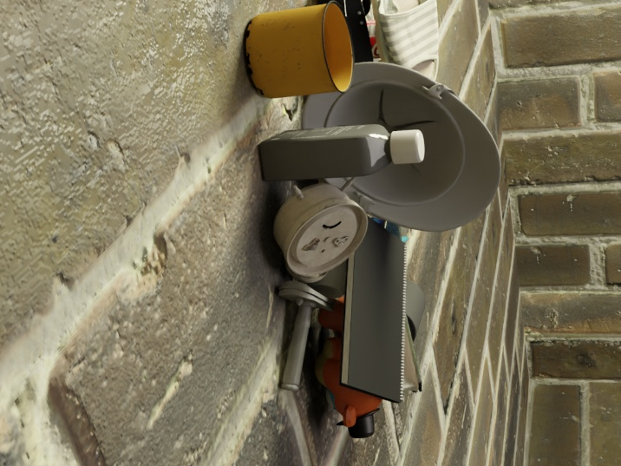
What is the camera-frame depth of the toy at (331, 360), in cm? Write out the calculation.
Opposite edges: (318, 311), (368, 438)
Physical size across the view: about 17.2 cm
Size in the image = sqrt((368 - 318)^2 + (438 - 311)^2) = 136 px
Focal length: about 800 px
Distance = focal length * physical size / size in the image = 800 * 17.2 / 136 = 101.2 cm
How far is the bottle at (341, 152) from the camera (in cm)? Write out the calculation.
Opposite edges: (259, 159), (424, 146)
Physical size across the view: about 18.6 cm
Size in the image = sqrt((424 - 259)^2 + (159 - 146)^2) = 166 px
Distance = focal length * physical size / size in the image = 800 * 18.6 / 166 = 89.6 cm
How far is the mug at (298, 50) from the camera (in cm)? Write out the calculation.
Opposite edges: (243, 50), (353, 50)
Physical size across the view: about 12.3 cm
Size in the image = 353 - 243 = 110 px
Distance = focal length * physical size / size in the image = 800 * 12.3 / 110 = 89.5 cm
